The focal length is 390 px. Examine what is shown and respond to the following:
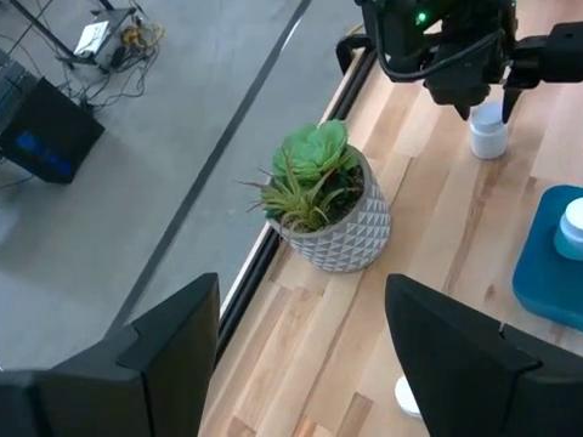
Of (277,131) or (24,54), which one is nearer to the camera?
(277,131)

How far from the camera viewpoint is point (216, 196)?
188.6 centimetres

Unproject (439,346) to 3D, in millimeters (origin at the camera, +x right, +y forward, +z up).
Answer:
(30, 80, -26)

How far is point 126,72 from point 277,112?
149.0 centimetres

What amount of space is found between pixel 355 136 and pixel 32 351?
6.878ft

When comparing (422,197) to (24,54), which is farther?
(24,54)

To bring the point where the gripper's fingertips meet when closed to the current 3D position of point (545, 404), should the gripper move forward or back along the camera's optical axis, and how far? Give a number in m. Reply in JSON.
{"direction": "back", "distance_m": 0.055}

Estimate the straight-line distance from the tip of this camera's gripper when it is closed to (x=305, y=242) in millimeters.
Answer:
335

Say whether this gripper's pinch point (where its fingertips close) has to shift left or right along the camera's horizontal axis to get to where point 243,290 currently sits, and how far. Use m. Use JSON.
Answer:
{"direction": "left", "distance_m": 0.074}

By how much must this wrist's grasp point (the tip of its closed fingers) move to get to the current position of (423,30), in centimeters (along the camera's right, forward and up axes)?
(10.5, 22.2, 17.6)

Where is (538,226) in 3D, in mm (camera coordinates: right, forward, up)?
(250, 412, -8)

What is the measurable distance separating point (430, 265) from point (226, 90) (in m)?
2.000

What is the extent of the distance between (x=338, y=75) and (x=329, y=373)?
5.623ft

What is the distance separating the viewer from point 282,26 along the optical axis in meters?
2.320

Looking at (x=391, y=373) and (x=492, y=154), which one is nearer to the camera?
(x=391, y=373)

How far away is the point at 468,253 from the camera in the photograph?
1.576 ft

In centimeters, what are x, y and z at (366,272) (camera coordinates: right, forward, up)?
(9.6, 51.8, -7.0)

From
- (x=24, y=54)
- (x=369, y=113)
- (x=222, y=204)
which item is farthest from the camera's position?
(x=24, y=54)

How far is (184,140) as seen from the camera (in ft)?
7.184

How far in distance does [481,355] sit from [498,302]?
0.430m

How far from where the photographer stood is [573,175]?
473mm

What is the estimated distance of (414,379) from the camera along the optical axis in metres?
0.091

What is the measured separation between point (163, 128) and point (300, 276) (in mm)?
2033

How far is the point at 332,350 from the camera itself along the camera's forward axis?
0.490m

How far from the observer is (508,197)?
0.491 metres

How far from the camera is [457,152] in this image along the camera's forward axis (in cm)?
54.5

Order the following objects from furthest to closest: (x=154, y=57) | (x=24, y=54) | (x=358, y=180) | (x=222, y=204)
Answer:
(x=24, y=54), (x=154, y=57), (x=222, y=204), (x=358, y=180)
